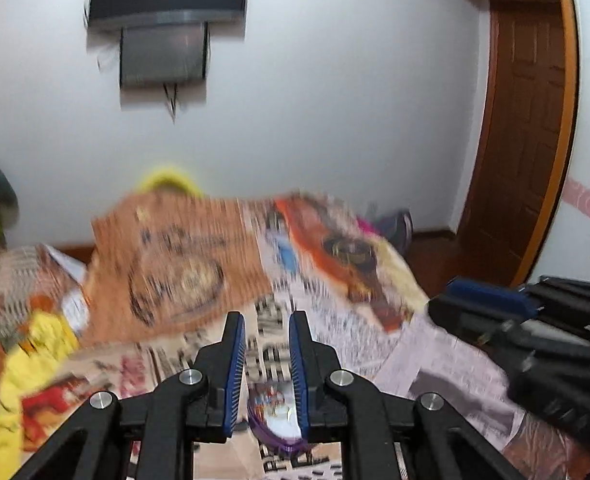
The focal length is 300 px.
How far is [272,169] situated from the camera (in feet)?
5.057

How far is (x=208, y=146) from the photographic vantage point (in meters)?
1.371

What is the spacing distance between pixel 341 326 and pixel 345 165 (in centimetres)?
136.3

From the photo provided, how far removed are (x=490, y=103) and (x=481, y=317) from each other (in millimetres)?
2264

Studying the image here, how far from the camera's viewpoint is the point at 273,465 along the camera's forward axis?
23.9 centimetres

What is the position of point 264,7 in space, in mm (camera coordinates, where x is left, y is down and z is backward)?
(118, -1130, -1112)

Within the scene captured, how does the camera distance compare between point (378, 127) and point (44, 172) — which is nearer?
point (44, 172)

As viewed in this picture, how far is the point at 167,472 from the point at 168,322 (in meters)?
0.553

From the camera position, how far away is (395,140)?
1703 mm

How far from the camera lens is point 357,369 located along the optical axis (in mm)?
382

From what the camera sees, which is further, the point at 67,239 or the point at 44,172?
the point at 67,239

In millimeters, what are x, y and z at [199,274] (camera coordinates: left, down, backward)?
(210, 76, -630)

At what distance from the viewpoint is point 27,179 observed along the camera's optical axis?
3.425 ft

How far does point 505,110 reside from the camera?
1.528m

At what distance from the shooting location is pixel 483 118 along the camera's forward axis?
1732mm

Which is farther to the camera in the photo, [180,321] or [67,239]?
[67,239]

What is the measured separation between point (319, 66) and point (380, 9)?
0.566 meters

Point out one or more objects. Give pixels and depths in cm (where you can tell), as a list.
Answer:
- wooden door (520, 138)
- orange printed bag (173, 269): 61.0 cm
